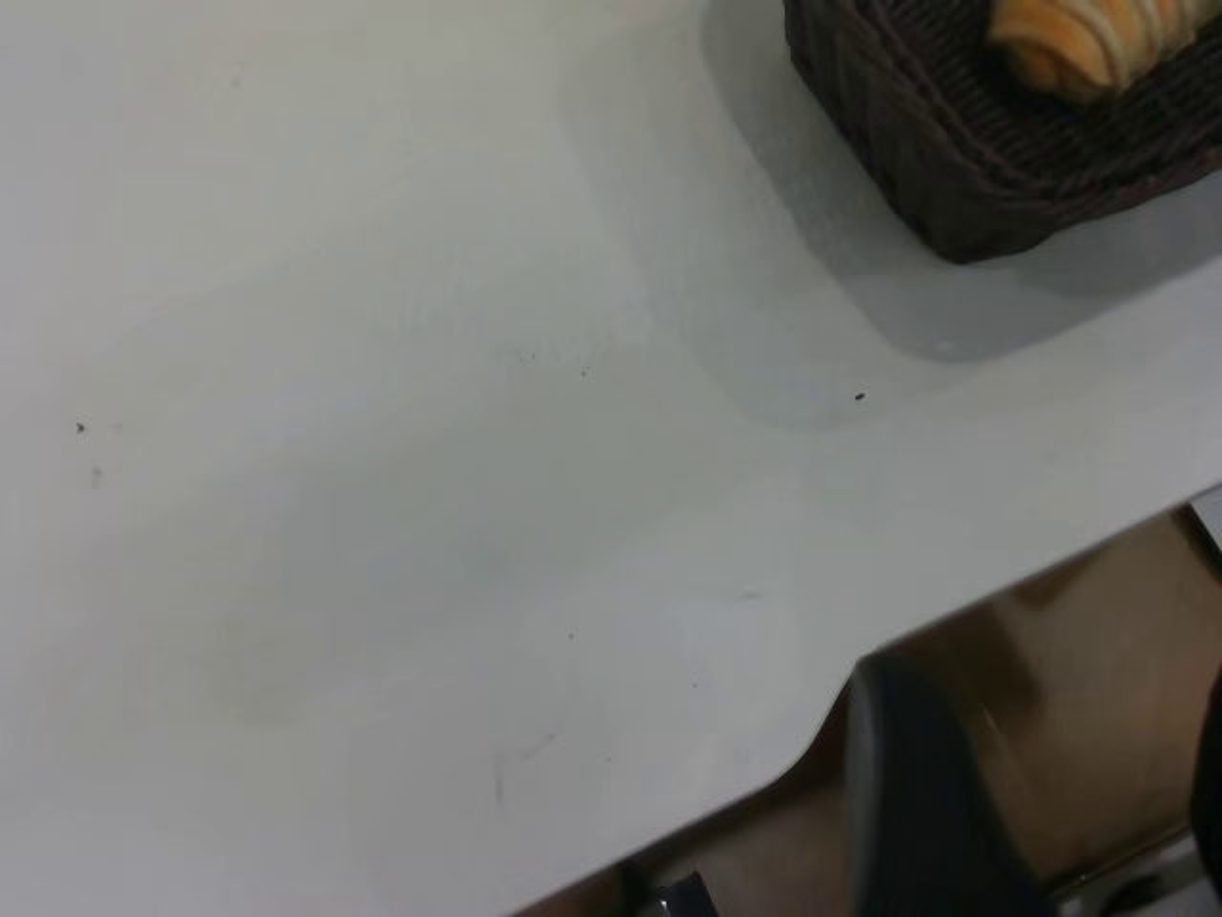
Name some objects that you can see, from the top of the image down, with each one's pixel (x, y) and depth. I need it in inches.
1. bread roll: [1075, 50]; 17.5 in
2. brown wicker basket: [978, 165]; 14.9 in

